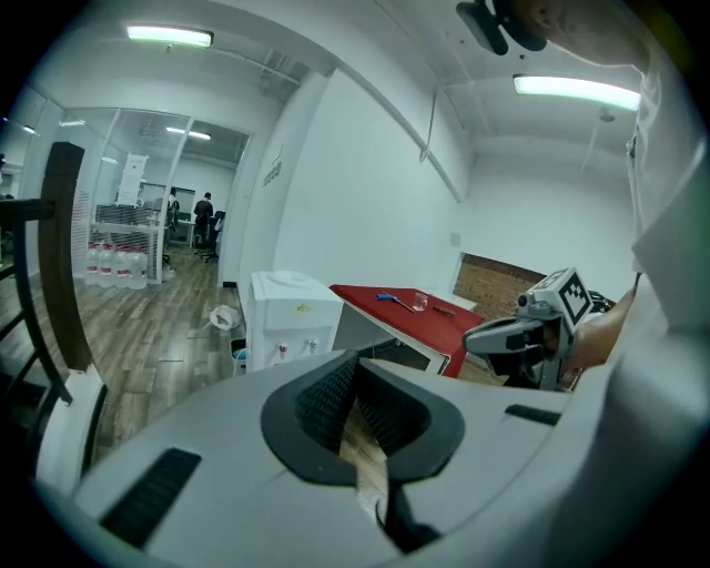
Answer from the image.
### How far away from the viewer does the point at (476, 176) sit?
6.8 ft.

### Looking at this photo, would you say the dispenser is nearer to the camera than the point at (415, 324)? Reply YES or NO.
YES.

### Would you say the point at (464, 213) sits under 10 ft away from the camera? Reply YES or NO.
YES.

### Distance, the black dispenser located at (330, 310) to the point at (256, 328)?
I don't see the black dispenser anywhere in the frame.

